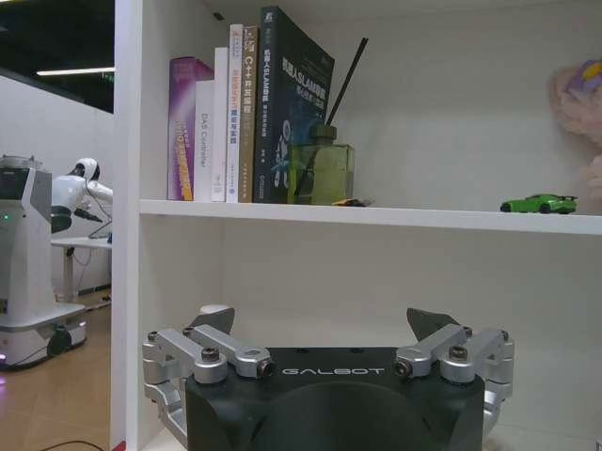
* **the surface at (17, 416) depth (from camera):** 1.839 m
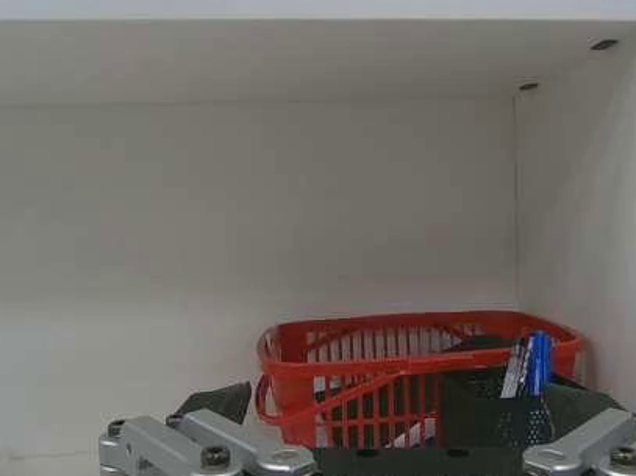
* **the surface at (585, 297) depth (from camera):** 0.465 m
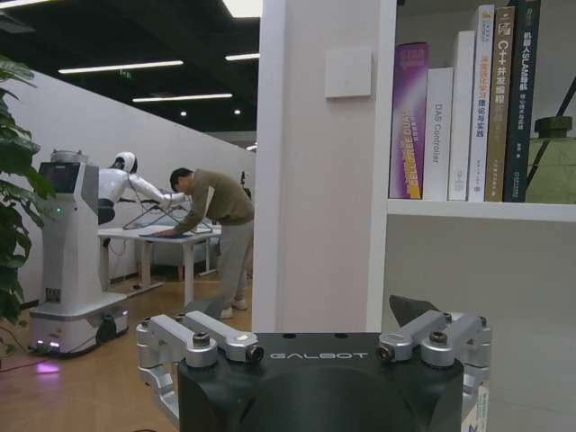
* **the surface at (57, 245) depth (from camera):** 2.268 m
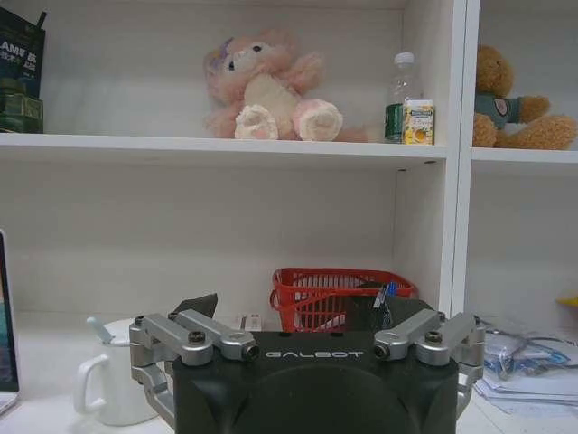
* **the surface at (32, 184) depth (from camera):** 0.756 m
